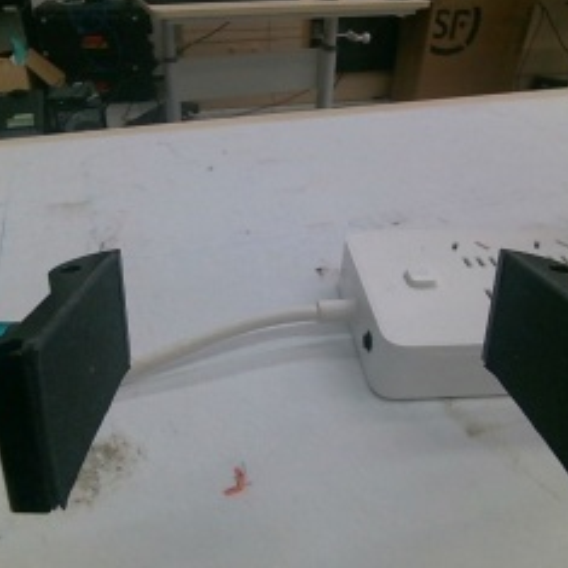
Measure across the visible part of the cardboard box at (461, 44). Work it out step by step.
True span ≈ 59.3 cm
Endpoints: (400, 44), (523, 44)
Span in the image = 523 - 400 = 123 px
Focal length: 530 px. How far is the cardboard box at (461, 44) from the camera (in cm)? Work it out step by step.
Distance from the camera = focal length × true span / span in the image = 530 × 59.3 / 123 = 255.5 cm
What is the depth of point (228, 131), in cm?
47.0
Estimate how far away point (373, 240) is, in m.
0.259
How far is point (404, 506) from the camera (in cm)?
17.6
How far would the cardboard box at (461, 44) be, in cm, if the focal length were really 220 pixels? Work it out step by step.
Distance from the camera = focal length × true span / span in the image = 220 × 59.3 / 123 = 106.1 cm
